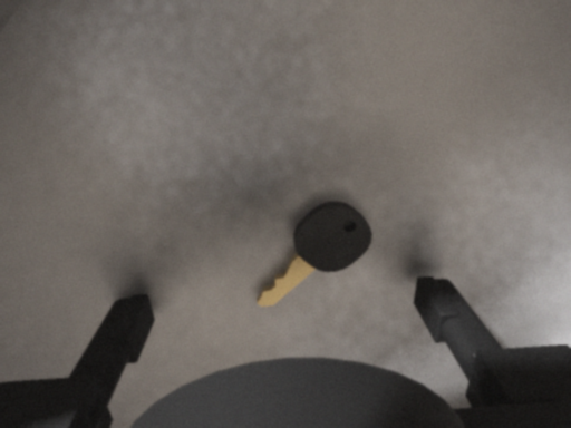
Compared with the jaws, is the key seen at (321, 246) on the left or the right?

Right.

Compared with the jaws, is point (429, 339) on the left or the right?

Right.

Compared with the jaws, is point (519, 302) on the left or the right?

Right.

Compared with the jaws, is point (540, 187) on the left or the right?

Right.

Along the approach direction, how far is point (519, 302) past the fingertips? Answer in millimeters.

8 mm.

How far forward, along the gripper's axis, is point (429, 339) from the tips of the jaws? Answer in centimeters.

0.7 cm.

